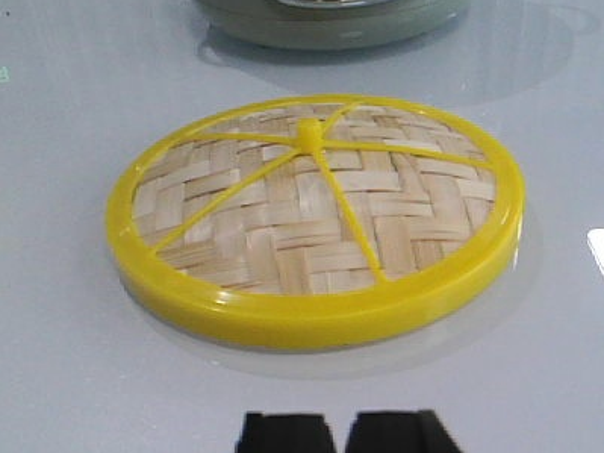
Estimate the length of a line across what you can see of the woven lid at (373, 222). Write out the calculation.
Actual size ~ 21.0 cm
Opposite edges: (106, 222), (523, 222)
Apparent size = 523 - 106 = 417 px
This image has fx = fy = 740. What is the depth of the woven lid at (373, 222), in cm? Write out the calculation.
Depth = focal length * actual size / apparent size = 740 * 21.0 / 417 = 37.3 cm
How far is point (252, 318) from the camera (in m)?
0.324
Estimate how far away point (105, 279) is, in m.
0.379
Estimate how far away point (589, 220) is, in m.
0.398
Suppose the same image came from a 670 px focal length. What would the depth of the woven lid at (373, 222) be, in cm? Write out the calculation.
Depth = focal length * actual size / apparent size = 670 * 21.0 / 417 = 33.7 cm
